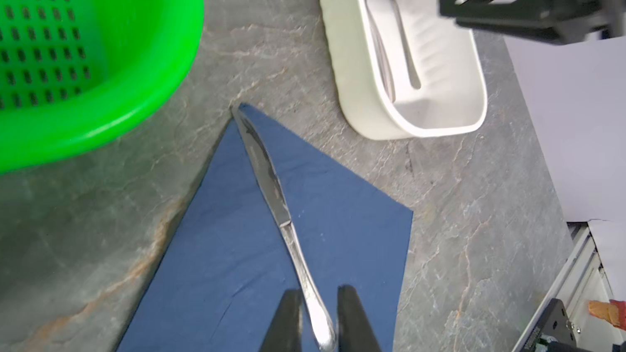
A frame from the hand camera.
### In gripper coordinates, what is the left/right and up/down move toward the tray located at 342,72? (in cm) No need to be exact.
In the gripper frame, pointing the fingers straight at the tray located at 342,72 calls for a shift of 3 centimetres to the right and 3 centimetres up.

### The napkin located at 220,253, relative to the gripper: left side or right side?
Left, I think.

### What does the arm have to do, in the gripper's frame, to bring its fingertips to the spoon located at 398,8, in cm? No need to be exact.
In the gripper frame, the offset from the fingertips to the spoon located at 398,8 is 11 centimetres to the right, 7 centimetres up and 32 centimetres forward.

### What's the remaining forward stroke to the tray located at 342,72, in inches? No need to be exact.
8 inches ahead.

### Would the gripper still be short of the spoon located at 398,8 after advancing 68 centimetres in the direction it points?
nope

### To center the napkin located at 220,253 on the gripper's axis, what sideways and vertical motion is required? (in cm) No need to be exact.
To line the gripper up with the napkin located at 220,253 in its own frame, it should move 6 centimetres to the left and 6 centimetres down.

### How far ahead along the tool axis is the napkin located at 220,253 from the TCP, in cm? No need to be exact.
Roughly 8 centimetres ahead of the tips.

